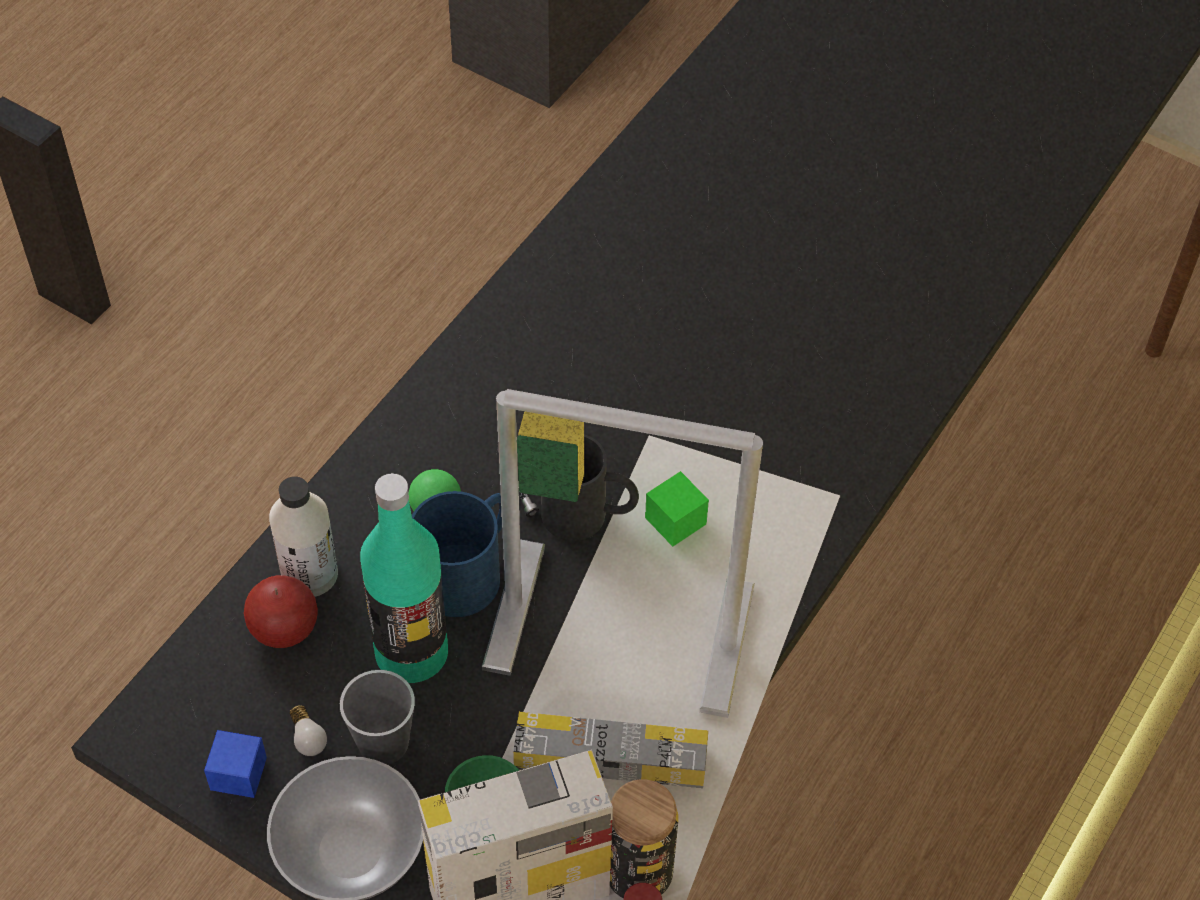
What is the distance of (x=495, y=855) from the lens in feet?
6.00

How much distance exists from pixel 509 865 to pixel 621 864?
12.0 cm

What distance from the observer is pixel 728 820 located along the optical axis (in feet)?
9.45

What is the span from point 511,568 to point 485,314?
0.42 meters

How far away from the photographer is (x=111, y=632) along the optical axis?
9.978ft

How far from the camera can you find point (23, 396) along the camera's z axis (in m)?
3.29

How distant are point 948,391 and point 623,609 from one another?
47.3cm

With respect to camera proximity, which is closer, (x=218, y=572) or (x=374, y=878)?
(x=374, y=878)

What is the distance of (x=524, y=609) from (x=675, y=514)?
18.9cm

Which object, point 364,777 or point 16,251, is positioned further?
point 16,251

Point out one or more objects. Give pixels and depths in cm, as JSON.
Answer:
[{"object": "bowl", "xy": [345, 829], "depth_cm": 201.9}, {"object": "bolt", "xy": [528, 505], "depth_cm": 223.0}]

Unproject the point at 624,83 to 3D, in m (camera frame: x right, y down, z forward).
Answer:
(0.044, -0.661, 3.716)

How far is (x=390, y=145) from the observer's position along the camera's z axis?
362.0 cm

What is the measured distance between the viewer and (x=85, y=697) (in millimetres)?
2978

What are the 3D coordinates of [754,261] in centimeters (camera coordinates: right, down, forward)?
(18.4, -22.5, 245.6)

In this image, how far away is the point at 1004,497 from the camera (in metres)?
3.20

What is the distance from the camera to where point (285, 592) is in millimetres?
2100

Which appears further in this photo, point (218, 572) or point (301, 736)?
point (218, 572)
